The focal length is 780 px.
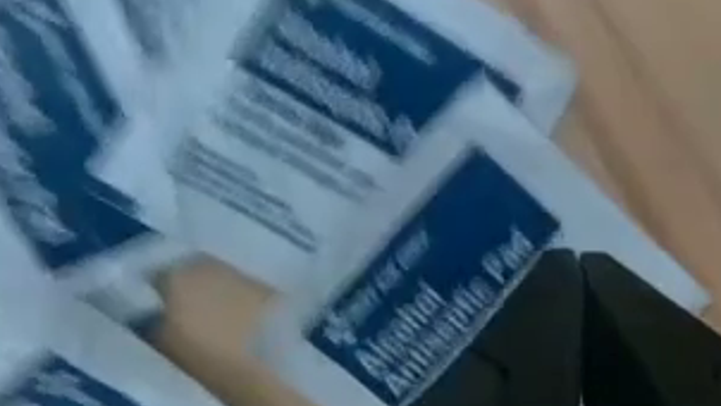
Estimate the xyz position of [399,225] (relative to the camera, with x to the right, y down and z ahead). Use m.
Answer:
(0.006, 0.003, 0.113)

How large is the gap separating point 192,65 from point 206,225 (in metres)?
0.022

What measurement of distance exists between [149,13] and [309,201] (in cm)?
3.3

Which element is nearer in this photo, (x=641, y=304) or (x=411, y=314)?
(x=641, y=304)

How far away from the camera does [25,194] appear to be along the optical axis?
0.113 m

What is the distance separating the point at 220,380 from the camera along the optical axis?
0.391 feet

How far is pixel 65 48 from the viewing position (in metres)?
0.110

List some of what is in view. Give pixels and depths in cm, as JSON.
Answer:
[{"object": "blue-print packet", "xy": [421, 285], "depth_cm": 11.4}]

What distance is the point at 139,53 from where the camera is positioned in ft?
0.359

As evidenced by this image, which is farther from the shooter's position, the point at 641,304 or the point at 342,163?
the point at 342,163

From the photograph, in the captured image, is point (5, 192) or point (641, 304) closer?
point (641, 304)

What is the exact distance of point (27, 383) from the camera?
11.8 centimetres

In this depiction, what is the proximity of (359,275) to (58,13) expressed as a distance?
2.10 inches

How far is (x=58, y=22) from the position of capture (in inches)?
4.31

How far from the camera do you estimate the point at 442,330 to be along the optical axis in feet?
0.379

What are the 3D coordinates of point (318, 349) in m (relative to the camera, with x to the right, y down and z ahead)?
(-0.005, 0.021, 0.117)

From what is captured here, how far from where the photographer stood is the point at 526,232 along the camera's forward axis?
113mm
